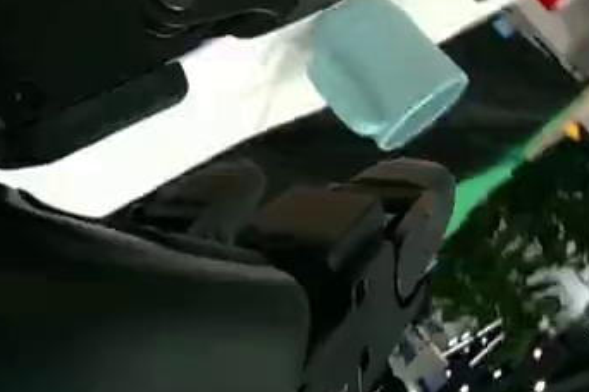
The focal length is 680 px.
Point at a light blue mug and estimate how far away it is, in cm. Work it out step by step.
Position in the image: (384, 78)
Endpoints: (333, 111), (417, 30)
Size in pixels = √((417 − 333)² + (111 − 30)²) = 117 px
Actual size ≈ 8.4 cm
Distance from the camera = focal length × actual size / size in pixels = 680 × 8.4 / 117 = 48.8 cm
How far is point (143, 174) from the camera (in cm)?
49.0
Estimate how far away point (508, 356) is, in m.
4.760
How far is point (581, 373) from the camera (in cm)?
463.6
